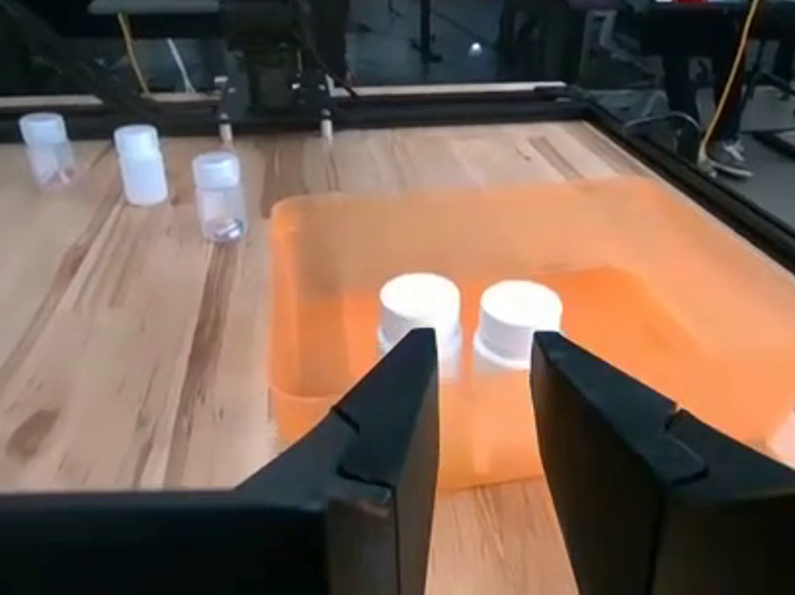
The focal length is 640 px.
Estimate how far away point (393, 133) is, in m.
0.705
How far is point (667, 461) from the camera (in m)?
0.063
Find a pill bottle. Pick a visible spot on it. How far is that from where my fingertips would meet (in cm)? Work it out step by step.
Where the fingertips would meet: pixel (493, 356), depth ≈ 10.9 cm
Pill bottle: pixel (41, 125), depth ≈ 52.3 cm
Ahead = object depth - fingertip depth = 52.3 - 10.9 = 41.4 cm
Right of the fingertips ≈ -33.4 cm
Down from the fingertips ≈ -12.0 cm
Total distance = √(ahead² + right² + down²) = √(41.4² + (-33.4)² + (-12.0)²) = 54.5 cm
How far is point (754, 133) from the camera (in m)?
3.306
